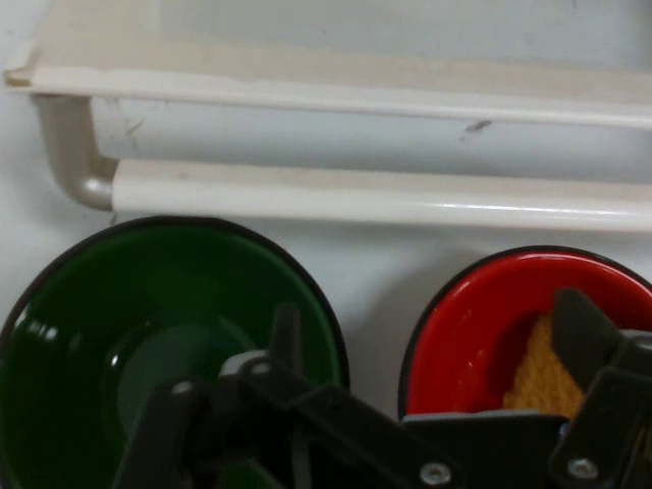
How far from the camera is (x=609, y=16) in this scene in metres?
0.399

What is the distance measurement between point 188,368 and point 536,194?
0.194 m

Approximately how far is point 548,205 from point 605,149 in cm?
16.3

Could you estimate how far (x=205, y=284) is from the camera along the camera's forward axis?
1.043ft

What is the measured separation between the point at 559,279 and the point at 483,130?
0.366ft

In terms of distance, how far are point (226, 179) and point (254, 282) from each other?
3.36 inches

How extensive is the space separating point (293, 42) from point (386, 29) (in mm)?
58

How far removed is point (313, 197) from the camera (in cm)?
23.2

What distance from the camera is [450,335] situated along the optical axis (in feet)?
0.943

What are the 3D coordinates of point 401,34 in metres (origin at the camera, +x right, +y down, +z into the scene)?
(0.047, -0.130, 0.384)

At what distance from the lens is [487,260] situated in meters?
0.278

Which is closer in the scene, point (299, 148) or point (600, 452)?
point (600, 452)

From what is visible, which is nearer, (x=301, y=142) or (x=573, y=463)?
(x=573, y=463)

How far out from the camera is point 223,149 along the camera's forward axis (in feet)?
1.166

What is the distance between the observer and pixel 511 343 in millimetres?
314

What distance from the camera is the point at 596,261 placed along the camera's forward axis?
0.292 meters

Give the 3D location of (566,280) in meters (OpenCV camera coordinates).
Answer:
(0.115, 0.018, 0.297)

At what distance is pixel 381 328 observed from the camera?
33.7cm

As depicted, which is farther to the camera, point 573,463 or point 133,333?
point 133,333

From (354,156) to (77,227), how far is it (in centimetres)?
16.1

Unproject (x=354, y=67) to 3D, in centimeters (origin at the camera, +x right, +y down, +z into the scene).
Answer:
(1.0, -6.6, 23.2)
